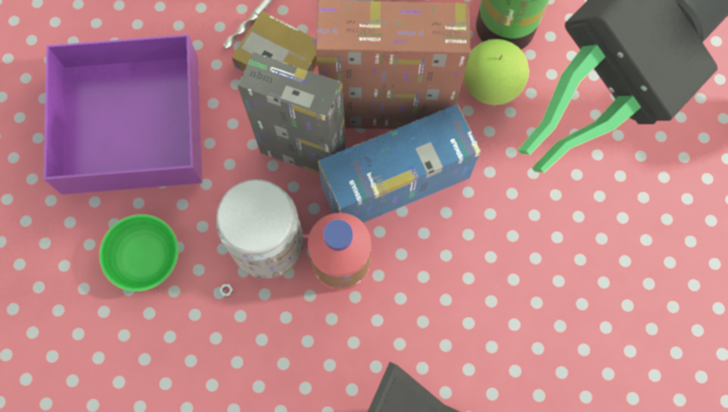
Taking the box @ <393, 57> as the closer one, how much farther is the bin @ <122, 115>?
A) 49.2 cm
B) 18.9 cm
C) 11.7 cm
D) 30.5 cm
B)
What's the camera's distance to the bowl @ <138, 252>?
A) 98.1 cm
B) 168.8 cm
A)
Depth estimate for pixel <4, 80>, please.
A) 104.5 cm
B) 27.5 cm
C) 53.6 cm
A)
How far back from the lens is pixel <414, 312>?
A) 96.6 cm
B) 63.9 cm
A)
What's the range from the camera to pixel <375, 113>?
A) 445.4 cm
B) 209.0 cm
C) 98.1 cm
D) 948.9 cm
C)
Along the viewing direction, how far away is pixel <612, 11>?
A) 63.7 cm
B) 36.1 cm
A)
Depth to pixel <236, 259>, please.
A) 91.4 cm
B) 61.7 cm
A)
